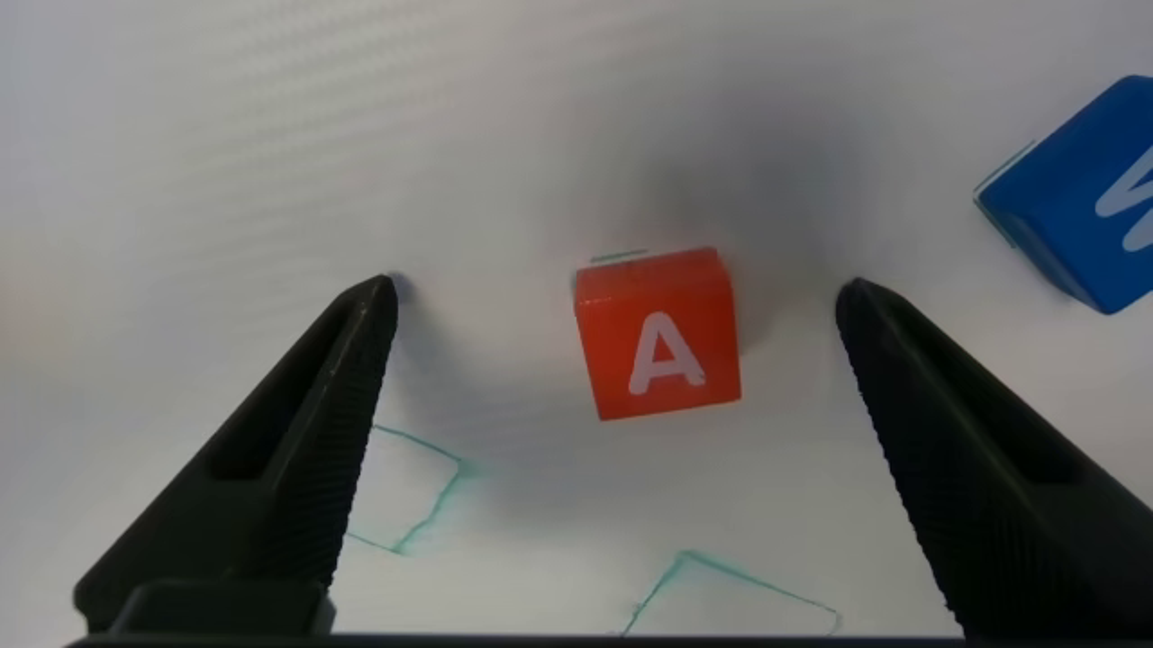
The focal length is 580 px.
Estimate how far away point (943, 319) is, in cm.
12.4
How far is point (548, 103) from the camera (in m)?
0.106
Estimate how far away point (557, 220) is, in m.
0.116
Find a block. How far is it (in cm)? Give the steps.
Pixel: (654, 303)
Opposite edges: (646, 257), (672, 408)
Size in the image = √((672 − 646)² + (408 − 257)²) = 153 px
Physical size ≈ 3.0 cm
Depth = focal length × physical size / size in the image = 580 × 3.0 / 153 = 11.4 cm
